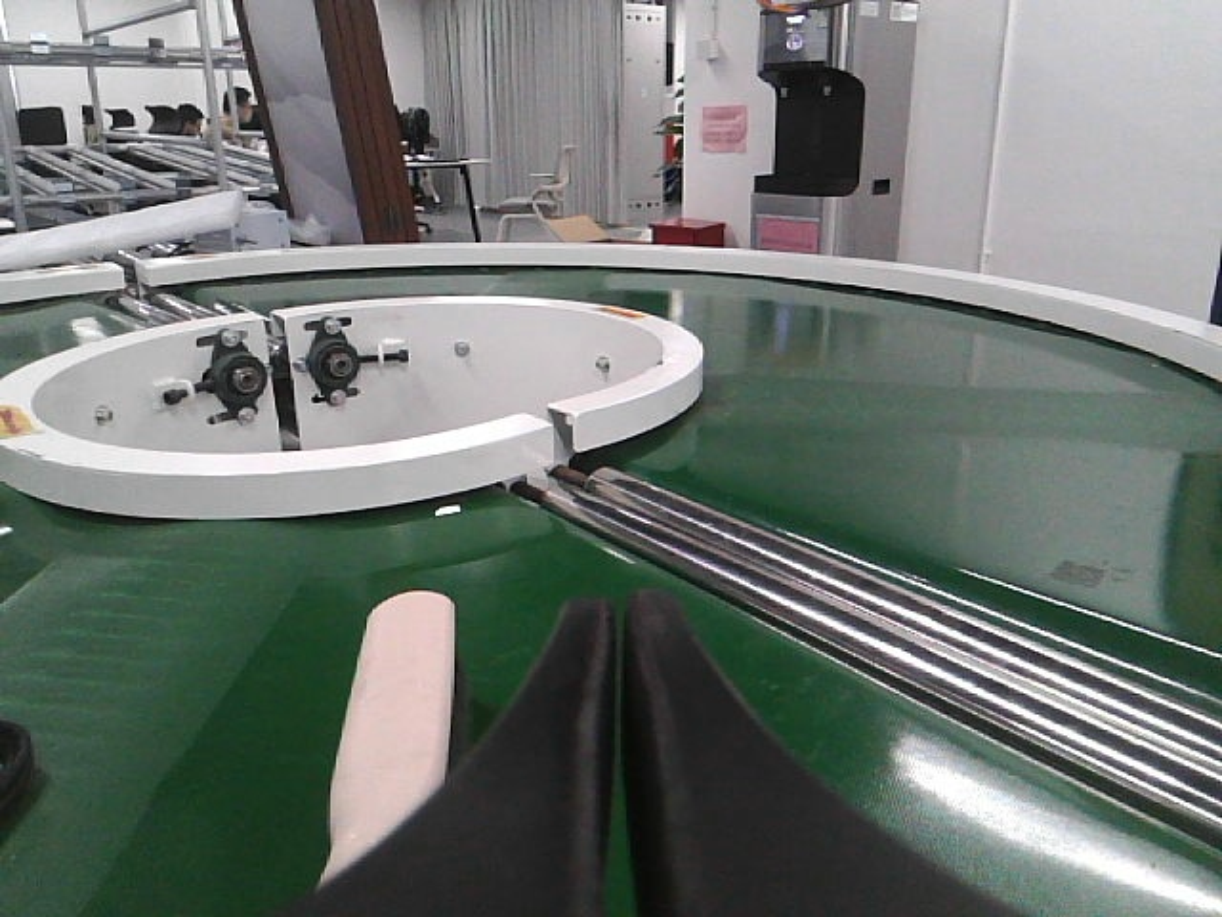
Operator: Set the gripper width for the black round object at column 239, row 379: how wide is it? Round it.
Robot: 0.06 metres.
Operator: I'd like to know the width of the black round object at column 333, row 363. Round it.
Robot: 0.06 metres.
